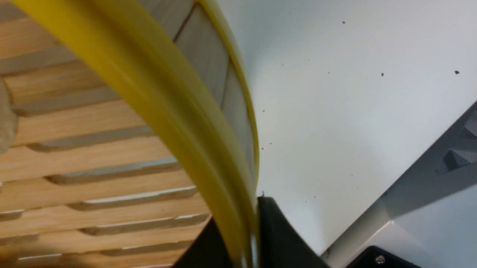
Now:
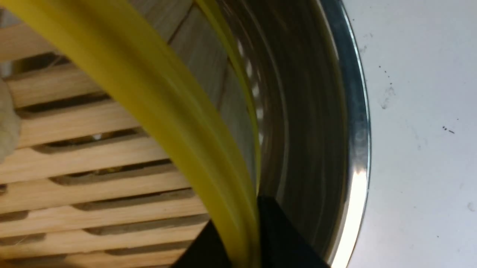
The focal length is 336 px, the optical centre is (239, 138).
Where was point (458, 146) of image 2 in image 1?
out of view
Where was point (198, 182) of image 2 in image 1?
moved
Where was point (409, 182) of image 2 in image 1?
out of view
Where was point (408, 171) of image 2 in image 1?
out of view
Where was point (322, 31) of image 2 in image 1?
out of view
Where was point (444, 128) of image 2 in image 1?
out of view
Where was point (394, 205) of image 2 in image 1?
out of view
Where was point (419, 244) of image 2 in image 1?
out of view
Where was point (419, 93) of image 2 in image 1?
out of view
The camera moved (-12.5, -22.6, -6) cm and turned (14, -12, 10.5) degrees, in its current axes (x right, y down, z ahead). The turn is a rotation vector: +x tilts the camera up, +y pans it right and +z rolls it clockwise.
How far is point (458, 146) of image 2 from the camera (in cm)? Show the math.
In image 1: out of view, so can't triangulate
Depth: about 18.5 cm
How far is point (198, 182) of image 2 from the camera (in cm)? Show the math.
In image 1: it moved, so can't triangulate
Depth: about 7.0 cm
